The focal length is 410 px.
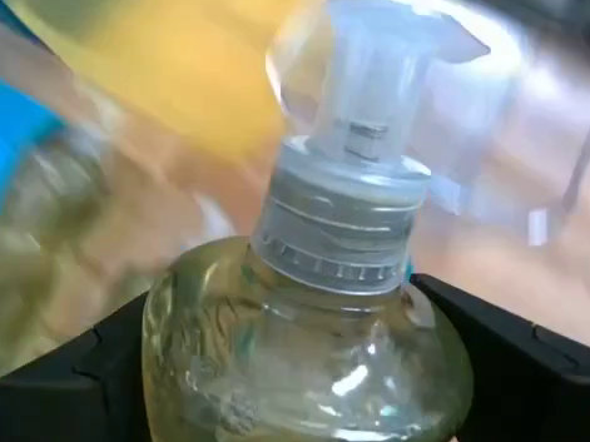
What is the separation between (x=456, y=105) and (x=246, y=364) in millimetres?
323

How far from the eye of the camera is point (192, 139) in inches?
12.06

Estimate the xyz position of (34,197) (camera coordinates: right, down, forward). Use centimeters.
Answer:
(-17.9, -1.6, 26.5)

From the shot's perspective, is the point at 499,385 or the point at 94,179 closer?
the point at 499,385

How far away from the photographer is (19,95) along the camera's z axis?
277 mm

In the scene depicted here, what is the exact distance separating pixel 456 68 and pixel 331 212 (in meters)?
0.328

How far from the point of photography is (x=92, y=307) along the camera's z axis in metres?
0.263

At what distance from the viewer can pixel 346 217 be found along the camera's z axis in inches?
2.68

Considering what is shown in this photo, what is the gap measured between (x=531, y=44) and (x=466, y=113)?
89 millimetres

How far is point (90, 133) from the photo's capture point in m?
0.302

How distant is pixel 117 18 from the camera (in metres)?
0.325

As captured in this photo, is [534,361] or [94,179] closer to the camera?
[534,361]

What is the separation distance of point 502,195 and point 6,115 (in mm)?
363

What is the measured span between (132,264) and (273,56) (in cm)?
19.4

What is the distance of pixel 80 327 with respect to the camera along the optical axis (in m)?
0.259

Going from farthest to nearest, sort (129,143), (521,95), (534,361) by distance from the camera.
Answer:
(521,95), (129,143), (534,361)

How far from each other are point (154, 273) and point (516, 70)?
0.332m

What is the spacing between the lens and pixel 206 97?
1.050 ft

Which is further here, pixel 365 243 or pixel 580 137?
pixel 580 137

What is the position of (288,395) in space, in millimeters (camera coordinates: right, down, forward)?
(-1, 28, 64)

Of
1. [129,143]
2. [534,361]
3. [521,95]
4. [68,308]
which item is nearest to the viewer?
[534,361]

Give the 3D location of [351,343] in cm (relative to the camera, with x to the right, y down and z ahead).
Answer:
(1.0, 2.2, 7.2)

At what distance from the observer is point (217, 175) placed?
299mm
